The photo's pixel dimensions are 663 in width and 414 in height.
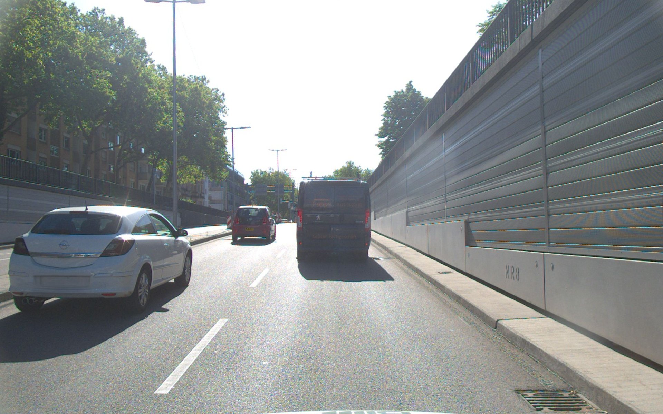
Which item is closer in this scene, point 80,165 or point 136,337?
point 136,337

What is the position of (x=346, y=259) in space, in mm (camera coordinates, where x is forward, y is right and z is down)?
(16011, 276, 1546)

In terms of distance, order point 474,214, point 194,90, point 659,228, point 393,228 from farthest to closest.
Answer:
point 194,90 > point 393,228 > point 474,214 > point 659,228

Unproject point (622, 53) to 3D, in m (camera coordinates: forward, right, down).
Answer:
(5.35, 2.74, -1.38)

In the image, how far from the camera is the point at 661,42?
474 cm

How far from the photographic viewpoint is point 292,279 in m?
11.6

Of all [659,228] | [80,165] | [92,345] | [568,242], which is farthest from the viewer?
[80,165]

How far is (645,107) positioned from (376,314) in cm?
439

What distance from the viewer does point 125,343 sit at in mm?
6154

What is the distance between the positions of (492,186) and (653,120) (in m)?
4.75

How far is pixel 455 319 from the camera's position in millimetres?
7675

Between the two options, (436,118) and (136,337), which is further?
(436,118)

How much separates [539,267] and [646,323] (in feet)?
8.01

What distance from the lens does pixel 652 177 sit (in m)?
4.92

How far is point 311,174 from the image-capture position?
1496 cm

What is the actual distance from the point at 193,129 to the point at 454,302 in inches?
2385

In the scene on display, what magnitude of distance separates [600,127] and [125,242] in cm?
572

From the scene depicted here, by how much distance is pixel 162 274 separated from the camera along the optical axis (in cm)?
863

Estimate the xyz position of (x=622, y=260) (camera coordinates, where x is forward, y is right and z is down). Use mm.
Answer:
(5359, 2743, 519)

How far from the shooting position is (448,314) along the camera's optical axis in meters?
7.97

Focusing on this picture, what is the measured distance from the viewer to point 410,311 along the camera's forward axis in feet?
27.0

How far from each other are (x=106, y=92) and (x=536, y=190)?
3755 centimetres

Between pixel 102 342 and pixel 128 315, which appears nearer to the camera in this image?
pixel 102 342
